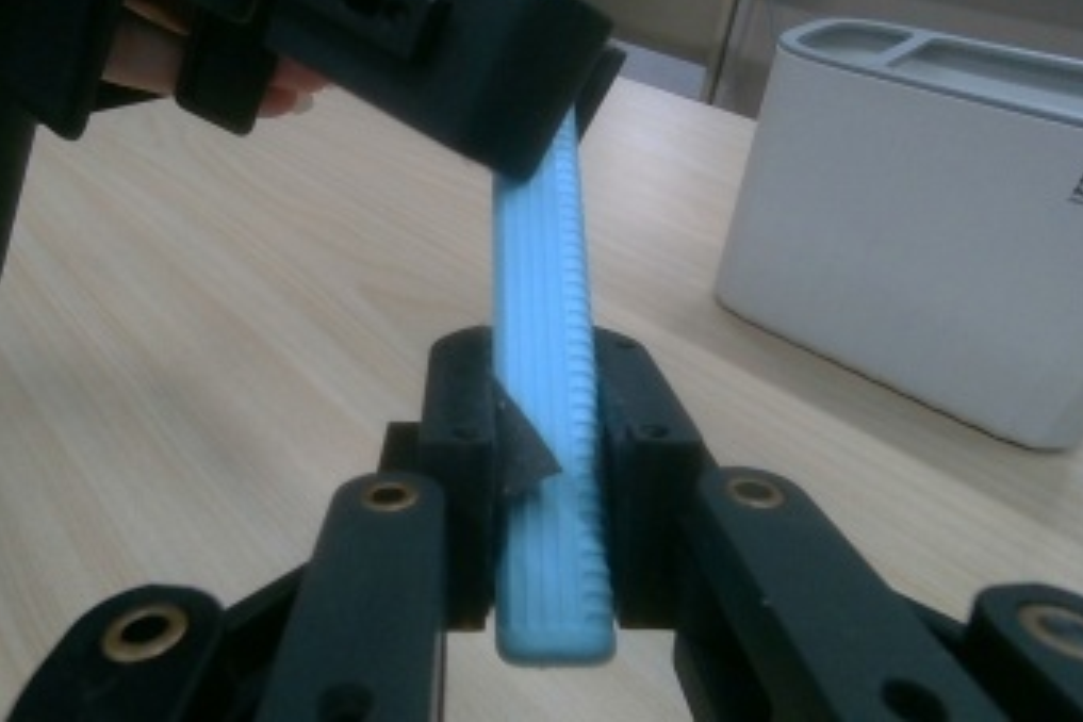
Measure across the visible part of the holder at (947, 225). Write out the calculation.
Physical size ≈ 13.7 cm
Edge pixels: (916, 399), (985, 41)
Size in the image = √((985 − 916)² + (399 − 41)²) = 365 px
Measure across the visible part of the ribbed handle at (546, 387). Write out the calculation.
Physical size ≈ 1.1 cm
Edge pixels: (502, 390), (595, 384)
Size in the image = √((595 − 502)² + (390 − 384)²) = 93 px
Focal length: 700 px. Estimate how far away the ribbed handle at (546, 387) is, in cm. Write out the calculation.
Depth = focal length × physical size ÷ size in the image = 700 × 1.1 ÷ 93 = 8.3 cm
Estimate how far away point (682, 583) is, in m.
0.070
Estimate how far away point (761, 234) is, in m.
0.277
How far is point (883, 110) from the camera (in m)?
0.226
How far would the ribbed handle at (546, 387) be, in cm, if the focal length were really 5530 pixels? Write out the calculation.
Depth = focal length × physical size ÷ size in the image = 5530 × 1.1 ÷ 93 = 65.4 cm
